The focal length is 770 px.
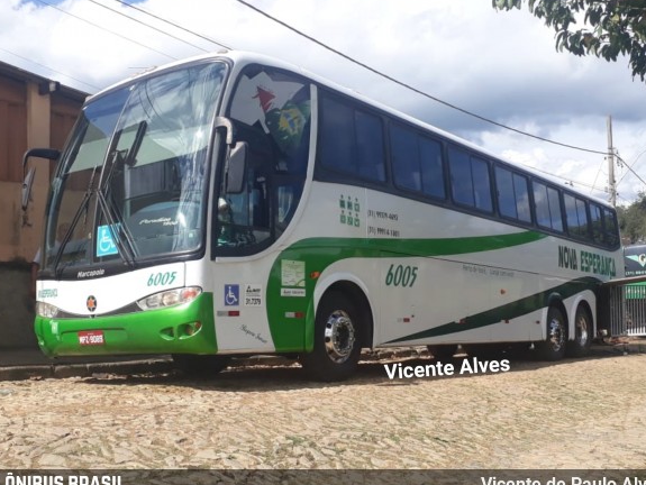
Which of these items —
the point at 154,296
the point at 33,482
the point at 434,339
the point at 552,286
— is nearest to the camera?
the point at 33,482

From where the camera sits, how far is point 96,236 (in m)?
8.10

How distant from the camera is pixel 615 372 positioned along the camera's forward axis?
40.1 ft

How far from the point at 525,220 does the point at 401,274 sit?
16.7 feet

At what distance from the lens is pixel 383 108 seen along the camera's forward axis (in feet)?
34.2

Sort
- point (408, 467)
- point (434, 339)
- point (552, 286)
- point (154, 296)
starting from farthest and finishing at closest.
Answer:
point (552, 286)
point (434, 339)
point (154, 296)
point (408, 467)

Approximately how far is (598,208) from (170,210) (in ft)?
45.6

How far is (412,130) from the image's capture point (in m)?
11.1

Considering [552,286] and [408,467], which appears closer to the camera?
[408,467]

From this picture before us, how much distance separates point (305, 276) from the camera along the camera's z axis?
8424 mm

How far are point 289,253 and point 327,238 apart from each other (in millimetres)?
768

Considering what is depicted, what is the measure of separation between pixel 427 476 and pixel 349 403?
1.88m

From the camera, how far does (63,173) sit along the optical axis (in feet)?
29.2

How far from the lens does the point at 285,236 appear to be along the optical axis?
323 inches

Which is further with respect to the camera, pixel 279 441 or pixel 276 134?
pixel 276 134

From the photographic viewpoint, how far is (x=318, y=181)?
28.8 feet

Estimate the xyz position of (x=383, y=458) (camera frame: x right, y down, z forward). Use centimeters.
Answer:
(41, 148, 528)

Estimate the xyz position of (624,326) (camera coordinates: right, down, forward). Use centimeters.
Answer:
(711, 198, 1830)

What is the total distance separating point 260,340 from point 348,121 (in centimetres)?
321

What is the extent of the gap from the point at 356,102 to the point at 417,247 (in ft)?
7.39

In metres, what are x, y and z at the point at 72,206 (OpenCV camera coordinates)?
(-2.77, -0.40, 8.47)

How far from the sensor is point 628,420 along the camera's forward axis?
7.67 metres

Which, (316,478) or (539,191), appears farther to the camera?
(539,191)
